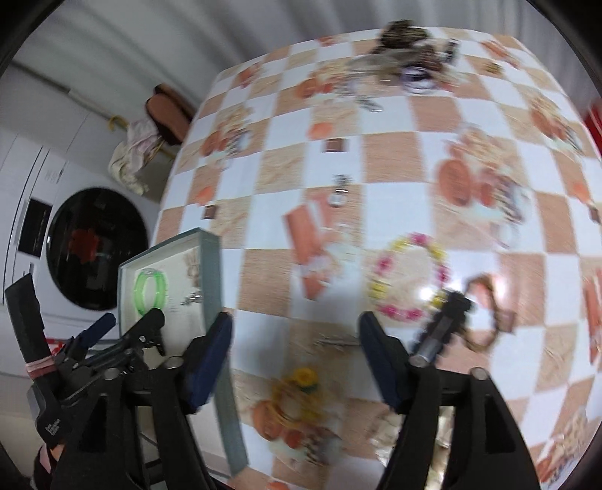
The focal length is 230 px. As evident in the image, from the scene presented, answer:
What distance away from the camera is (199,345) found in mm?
85

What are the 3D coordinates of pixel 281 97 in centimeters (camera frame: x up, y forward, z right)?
(24.8, 29.7, -2.0)

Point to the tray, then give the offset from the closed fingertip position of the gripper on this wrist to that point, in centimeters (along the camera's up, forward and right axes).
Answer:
(210, 271), offset (2.1, 11.4, -9.3)

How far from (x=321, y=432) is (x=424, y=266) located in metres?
0.180

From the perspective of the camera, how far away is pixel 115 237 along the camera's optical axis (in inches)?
29.17

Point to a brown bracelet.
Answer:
(489, 313)

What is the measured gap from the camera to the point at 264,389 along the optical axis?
0.208 m

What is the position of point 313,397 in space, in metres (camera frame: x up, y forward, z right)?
(-0.130, 0.186, 0.018)

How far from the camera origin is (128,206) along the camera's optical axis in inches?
31.18

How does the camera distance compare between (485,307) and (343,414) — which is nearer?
(485,307)

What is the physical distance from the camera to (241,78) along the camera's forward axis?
36.6 cm

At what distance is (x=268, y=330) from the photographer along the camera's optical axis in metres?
0.221

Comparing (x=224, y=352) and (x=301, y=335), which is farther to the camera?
(x=301, y=335)

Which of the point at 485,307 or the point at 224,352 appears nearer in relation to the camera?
the point at 224,352

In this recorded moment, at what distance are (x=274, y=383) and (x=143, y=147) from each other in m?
0.870

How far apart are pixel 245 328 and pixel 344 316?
4.14 inches

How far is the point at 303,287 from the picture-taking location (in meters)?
0.216

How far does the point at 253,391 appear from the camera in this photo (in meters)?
0.212

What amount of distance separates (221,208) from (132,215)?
0.818 m
